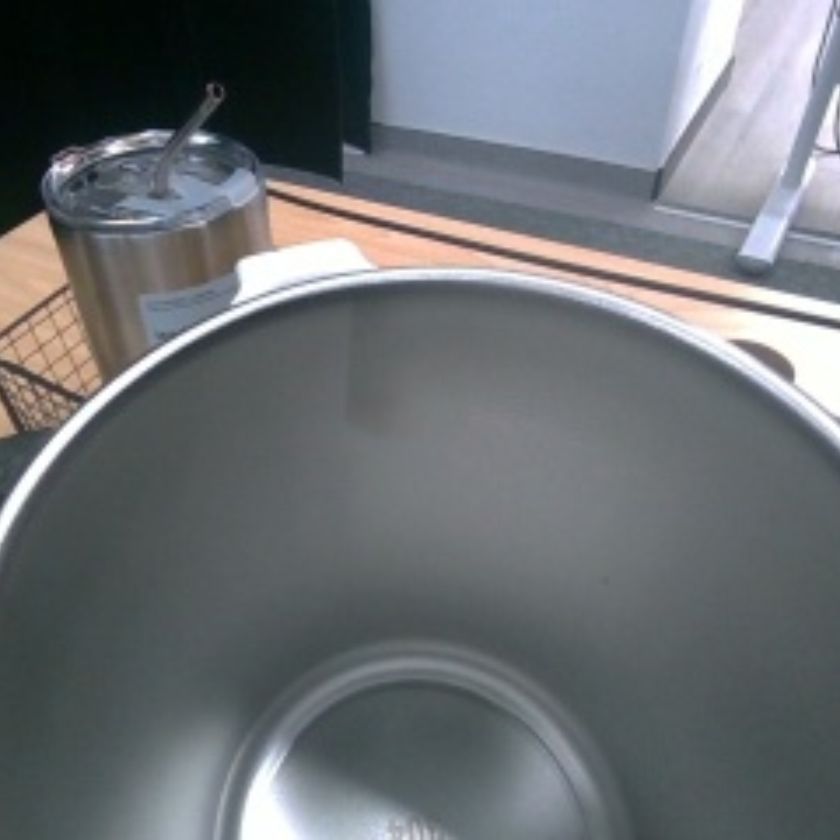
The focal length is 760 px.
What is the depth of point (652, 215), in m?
1.77
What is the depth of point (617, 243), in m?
1.70
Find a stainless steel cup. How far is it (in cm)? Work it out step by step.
Pixel: (155, 243)
Opposite edges: (69, 270), (265, 205)
Size in pixels = √((265 − 69)² + (270 − 205)²) = 206 px
Real size ≈ 8.0 cm
Depth = focal length × real size / size in pixels = 760 × 8.0 / 206 = 29.5 cm
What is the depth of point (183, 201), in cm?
29.5
